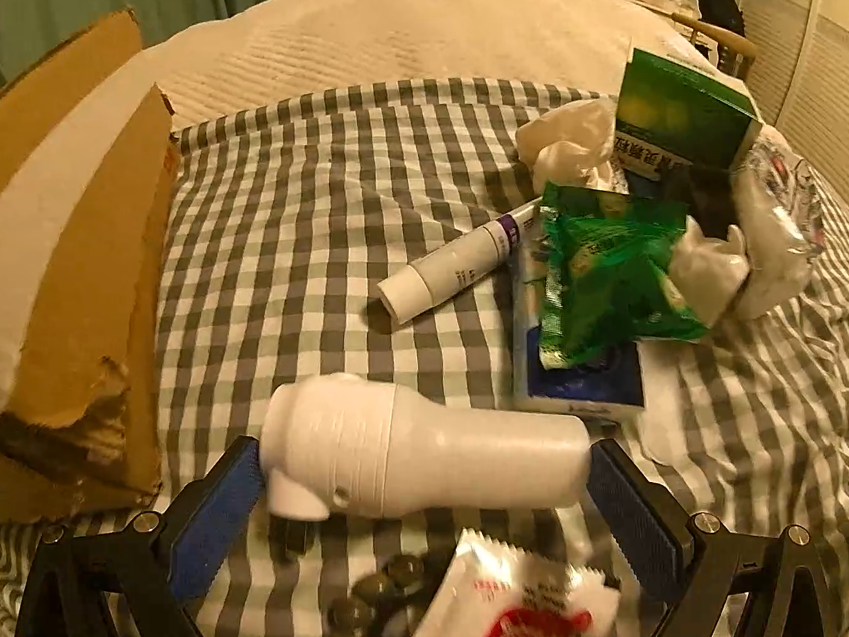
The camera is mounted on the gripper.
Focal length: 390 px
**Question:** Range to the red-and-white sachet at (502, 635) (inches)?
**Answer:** 3.4 in

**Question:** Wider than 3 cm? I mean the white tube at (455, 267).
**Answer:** no

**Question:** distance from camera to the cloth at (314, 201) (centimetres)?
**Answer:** 19.9 cm

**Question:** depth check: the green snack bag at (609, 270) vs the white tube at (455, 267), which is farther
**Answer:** the white tube

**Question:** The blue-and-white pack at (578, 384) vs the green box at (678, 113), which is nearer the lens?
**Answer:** the blue-and-white pack

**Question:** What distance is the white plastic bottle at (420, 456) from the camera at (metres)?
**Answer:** 0.097 m

